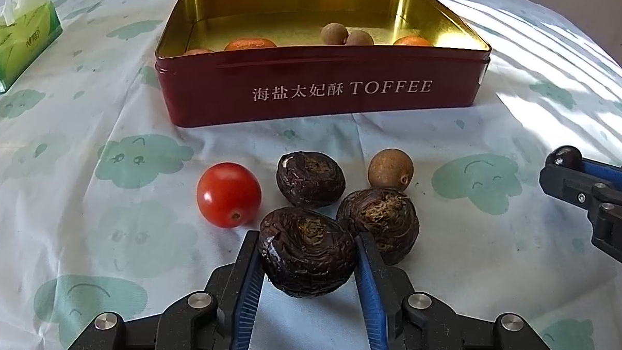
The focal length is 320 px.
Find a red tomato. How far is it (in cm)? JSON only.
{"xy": [229, 194], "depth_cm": 13.6}
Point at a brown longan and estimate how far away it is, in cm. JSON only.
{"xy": [390, 170], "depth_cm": 15.4}
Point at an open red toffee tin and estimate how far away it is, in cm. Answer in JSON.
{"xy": [214, 97], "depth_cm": 18.5}
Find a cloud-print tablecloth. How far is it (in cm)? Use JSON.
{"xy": [49, 221], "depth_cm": 13.8}
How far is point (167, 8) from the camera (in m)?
0.341
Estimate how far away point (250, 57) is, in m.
0.170
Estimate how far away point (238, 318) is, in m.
0.072
